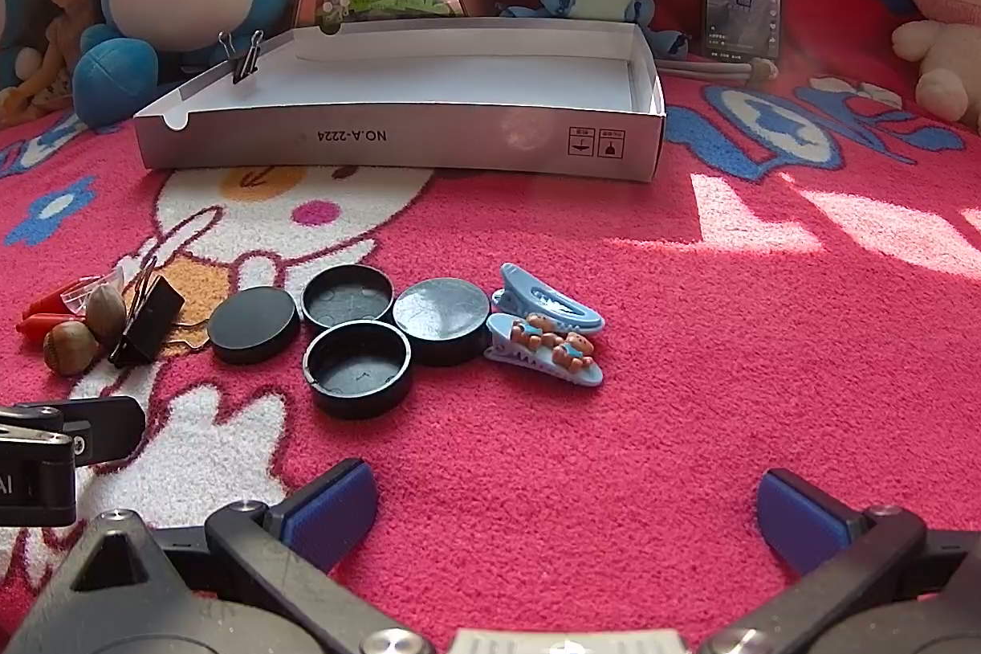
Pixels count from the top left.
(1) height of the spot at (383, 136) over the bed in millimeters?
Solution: Its height is 18 millimeters.
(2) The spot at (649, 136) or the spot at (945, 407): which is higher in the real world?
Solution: It's the spot at (649, 136).
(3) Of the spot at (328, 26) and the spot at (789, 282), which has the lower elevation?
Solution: It's the spot at (789, 282).
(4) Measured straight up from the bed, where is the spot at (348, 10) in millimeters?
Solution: It's 37 millimeters up.
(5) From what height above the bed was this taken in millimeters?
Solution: It's 132 millimeters up.
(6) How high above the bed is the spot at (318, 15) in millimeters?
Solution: It's 35 millimeters up.
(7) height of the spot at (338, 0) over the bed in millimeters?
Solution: It's 47 millimeters up.
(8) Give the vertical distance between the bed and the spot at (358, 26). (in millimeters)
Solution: Its height is 26 millimeters.
